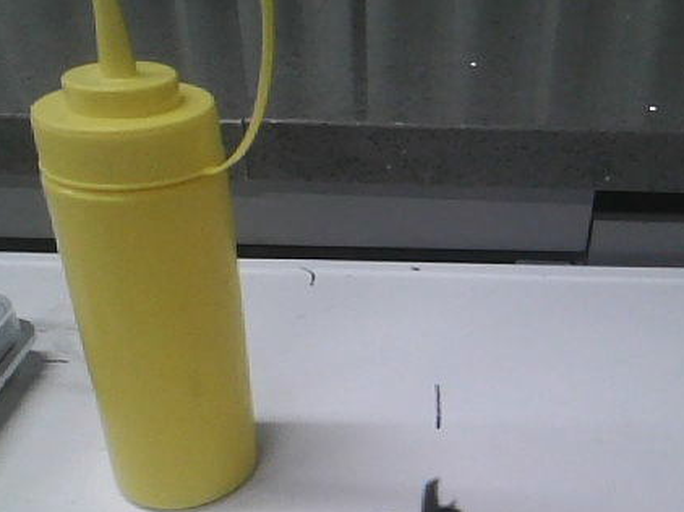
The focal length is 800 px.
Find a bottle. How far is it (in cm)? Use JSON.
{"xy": [128, 136], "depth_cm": 25.3}
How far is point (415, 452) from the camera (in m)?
0.375
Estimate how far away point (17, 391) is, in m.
0.409
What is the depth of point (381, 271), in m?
0.532
